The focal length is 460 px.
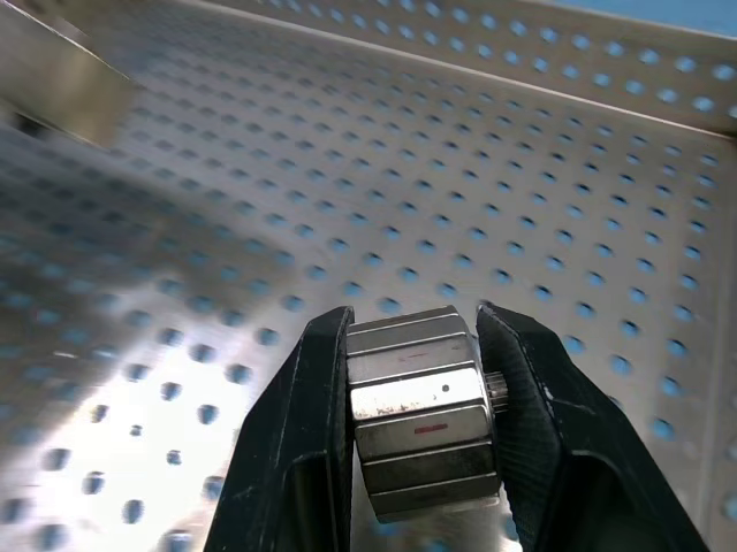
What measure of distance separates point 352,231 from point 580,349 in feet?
0.297

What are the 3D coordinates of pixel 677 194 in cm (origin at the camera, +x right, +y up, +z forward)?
(12.7, 3.3, 18.3)

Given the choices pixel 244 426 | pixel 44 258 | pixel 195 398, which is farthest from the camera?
pixel 44 258

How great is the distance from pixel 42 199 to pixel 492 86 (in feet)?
0.701

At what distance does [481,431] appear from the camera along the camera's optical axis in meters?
0.075

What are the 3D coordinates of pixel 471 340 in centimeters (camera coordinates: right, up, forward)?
(1.9, -1.2, 8.3)

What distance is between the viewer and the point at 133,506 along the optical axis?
126mm

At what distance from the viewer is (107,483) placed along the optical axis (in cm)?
13.0

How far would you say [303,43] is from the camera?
0.841 ft

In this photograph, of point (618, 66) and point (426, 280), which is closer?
point (426, 280)

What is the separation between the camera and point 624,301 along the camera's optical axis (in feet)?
0.510

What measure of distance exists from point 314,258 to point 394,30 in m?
0.152

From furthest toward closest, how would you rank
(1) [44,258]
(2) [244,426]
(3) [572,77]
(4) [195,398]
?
(3) [572,77]
(1) [44,258]
(4) [195,398]
(2) [244,426]

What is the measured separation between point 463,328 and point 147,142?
192 mm

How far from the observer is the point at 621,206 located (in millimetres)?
180

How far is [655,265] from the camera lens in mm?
164

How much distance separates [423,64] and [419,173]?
0.079 metres

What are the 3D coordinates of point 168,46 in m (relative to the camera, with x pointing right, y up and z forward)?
(-0.114, 0.134, 0.261)

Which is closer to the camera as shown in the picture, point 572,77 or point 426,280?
point 426,280

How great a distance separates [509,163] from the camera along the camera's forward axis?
0.197 metres

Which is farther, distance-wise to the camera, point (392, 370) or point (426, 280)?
point (426, 280)

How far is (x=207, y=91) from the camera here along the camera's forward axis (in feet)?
0.769

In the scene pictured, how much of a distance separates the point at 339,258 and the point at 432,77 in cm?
12.0
